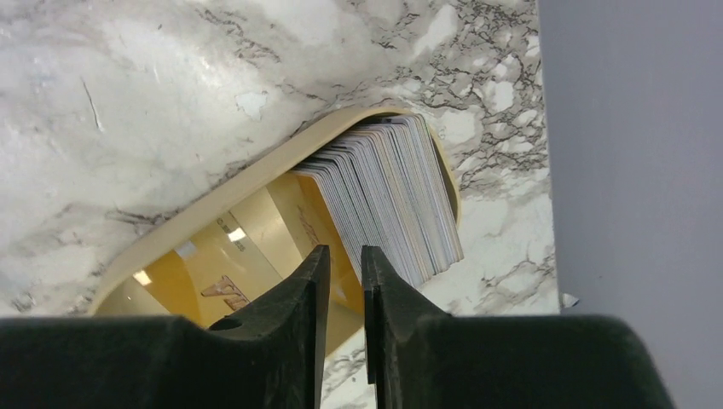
Next, the distance between the spot at pixel x=481, y=222 and the spot at pixel x=604, y=298. Measure in inches. No need to be exact. Format: JSON
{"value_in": 8}

How far is the spot at pixel x=170, y=239 to the spot at pixel x=357, y=391? Measure in inches. No need to be exact. Format: JSON
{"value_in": 7}

Report the depth value at the spot at pixel x=243, y=31. Measure in inches. No need to be exact. Format: JSON
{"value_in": 7}

Along the camera's viewing axis, how much farther is the spot at pixel x=604, y=298 than the spot at pixel x=357, y=391? Measure in inches. No need to be exact. Format: JSON
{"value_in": 4}

I want to know how far the spot at pixel x=280, y=234 is from the camera. Measure in inches. No need to be exact. Format: JSON
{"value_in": 8}

Please tell me the depth of the spot at pixel x=170, y=239 as seen from the camera. Measure in inches. No need to be exact. Format: JSON
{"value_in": 6}

